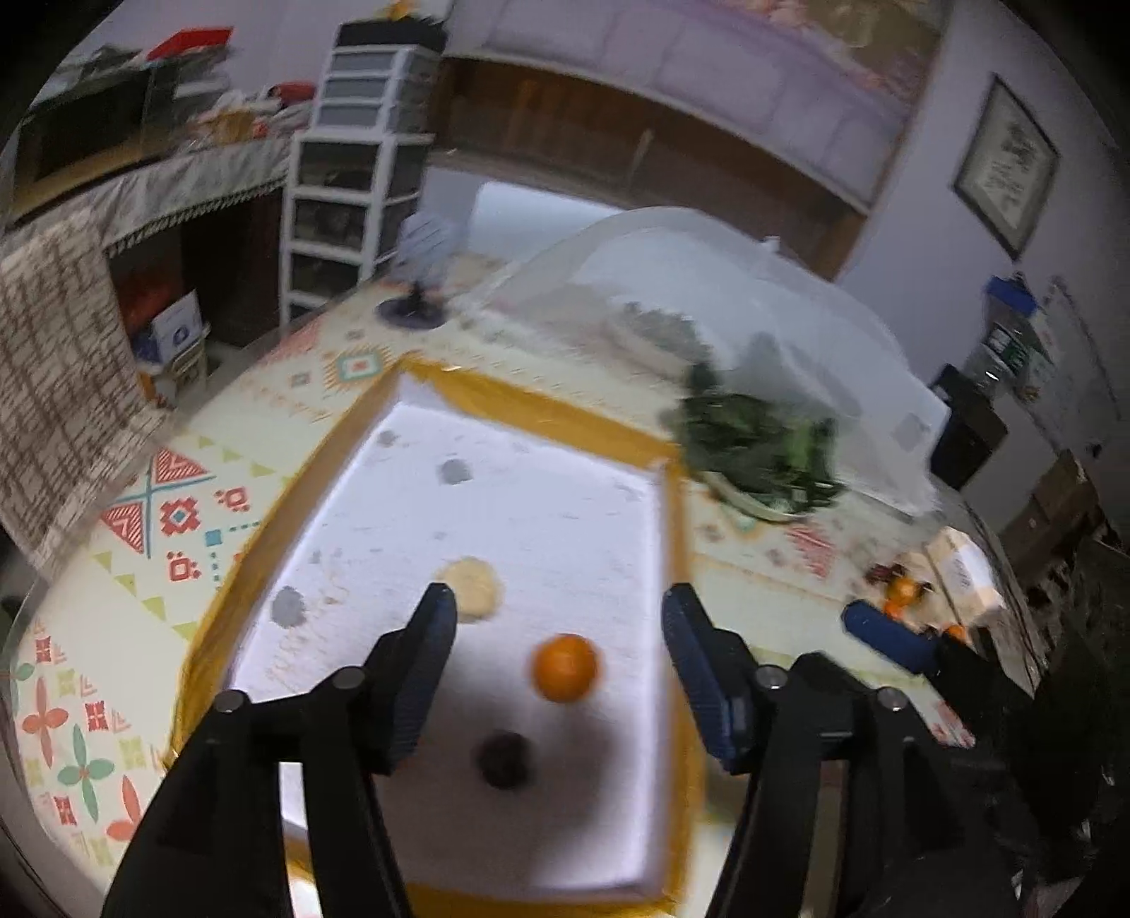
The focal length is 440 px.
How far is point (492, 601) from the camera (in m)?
0.219
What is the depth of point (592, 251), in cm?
44.9
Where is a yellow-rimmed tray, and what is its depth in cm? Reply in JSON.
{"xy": [468, 393], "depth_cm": 32.4}
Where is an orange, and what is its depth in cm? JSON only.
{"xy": [566, 664], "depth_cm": 19.5}
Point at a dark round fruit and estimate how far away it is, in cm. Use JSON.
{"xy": [503, 753], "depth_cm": 16.2}
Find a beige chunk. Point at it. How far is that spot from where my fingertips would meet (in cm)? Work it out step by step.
Where the fingertips would meet: pixel (560, 592), depth ≈ 13.1 cm
Beige chunk: pixel (477, 587), depth ≈ 21.6 cm
Forward = object depth − fingertip depth = 21.6 − 13.1 = 8.5 cm
Right of the fingertips ≈ -4.3 cm
Down from the fingertips ≈ 2.1 cm
Straight-line distance = √(forward² + right² + down²) = √(8.5² + (-4.3)² + 2.1²) = 9.8 cm
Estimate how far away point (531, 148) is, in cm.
120.2
